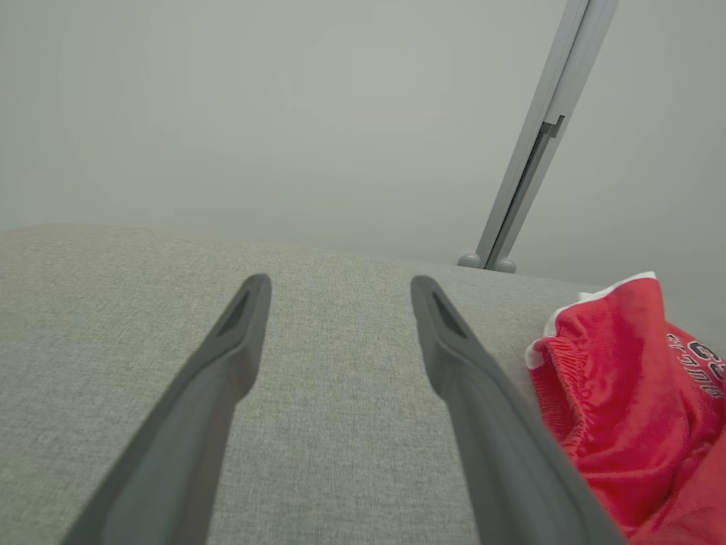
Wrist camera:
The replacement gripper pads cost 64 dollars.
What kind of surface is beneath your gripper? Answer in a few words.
A grey fabric-like surface

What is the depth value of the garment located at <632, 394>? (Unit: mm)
roughly 195 mm

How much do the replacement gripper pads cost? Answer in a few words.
64 dollars

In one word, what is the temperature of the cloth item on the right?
Unknown

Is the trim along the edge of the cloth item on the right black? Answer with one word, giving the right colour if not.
White

